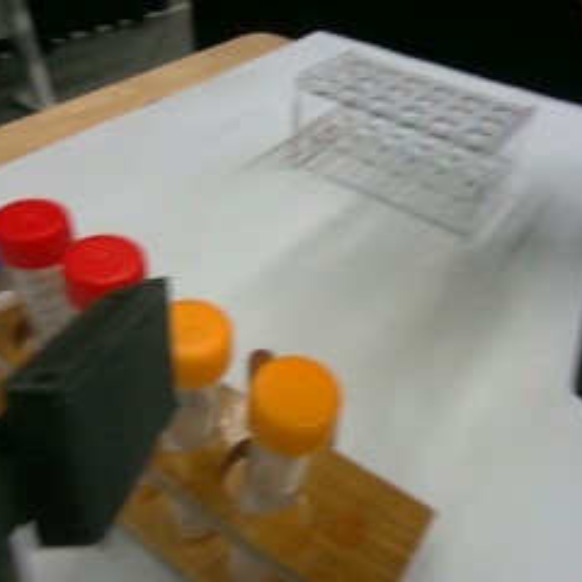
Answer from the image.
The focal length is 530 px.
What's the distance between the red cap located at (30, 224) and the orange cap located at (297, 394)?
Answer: Close to 9.0 cm.
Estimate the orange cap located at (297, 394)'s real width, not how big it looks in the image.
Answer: Around 1.9 cm, I'd say.
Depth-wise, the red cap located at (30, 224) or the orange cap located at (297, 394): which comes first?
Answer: The orange cap is nearer the lens.
